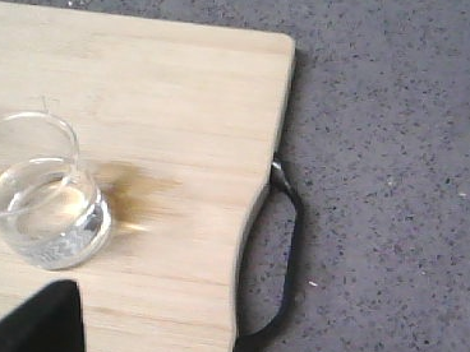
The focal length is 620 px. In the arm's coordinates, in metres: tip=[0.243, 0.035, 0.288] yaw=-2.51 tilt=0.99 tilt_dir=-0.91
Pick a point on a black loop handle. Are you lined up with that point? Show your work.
Black loop handle: pixel (250, 342)
Spot straight below the gripper: below the picture
Error right in the picture ~ -0.028 m
Error up in the picture ~ 0.051 m
Picture right, in the arm's axes = (cos(yaw), sin(yaw)) = (cos(-2.51), sin(-2.51)) = (-0.807, -0.590)
Picture up, in the arm's axes = (-sin(yaw), cos(yaw)) = (0.590, -0.807)
Move = error right * picture right + error up * picture up = -0.028 * (-0.807, -0.590) + 0.051 * (0.590, -0.807) = (0.053, -0.025) m
Goal = tip + move = (0.243, 0.035) + (0.053, -0.025) = (0.296, 0.010) m
Length of the move = sqrt(0.053**2 + (-0.025)**2) = 0.059 m
Lined up (within 0.02 m)? 0.059 >= 0.02, so no
